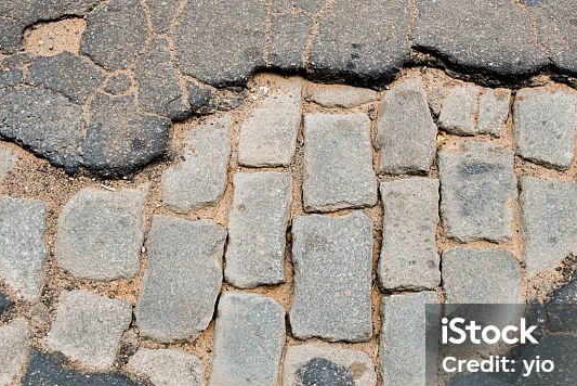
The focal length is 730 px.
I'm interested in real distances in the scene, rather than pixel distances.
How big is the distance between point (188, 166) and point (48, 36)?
889 millimetres

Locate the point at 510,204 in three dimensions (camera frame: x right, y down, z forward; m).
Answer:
(0.87, 0.05, 2.83)

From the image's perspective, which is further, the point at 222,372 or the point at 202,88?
the point at 202,88

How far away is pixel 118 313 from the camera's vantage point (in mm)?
2694

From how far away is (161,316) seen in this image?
268 centimetres

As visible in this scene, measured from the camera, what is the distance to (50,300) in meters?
2.71

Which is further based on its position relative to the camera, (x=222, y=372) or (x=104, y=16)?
(x=104, y=16)

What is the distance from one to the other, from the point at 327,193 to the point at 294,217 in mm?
159

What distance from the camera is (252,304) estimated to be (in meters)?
2.71

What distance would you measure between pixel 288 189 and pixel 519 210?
91 centimetres

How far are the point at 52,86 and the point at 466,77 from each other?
1721 mm

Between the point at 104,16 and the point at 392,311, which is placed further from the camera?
the point at 104,16

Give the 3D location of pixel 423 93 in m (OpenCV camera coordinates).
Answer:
(0.57, -0.41, 3.05)

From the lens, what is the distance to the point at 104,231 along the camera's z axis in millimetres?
2819

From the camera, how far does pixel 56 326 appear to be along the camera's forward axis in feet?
8.75

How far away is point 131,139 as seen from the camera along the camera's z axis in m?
2.96

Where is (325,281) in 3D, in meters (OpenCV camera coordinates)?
(0.14, 0.33, 2.72)

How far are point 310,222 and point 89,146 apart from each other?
0.93 meters

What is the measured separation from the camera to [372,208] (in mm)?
2854

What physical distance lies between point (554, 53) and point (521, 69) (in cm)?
17

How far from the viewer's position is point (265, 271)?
2738 mm
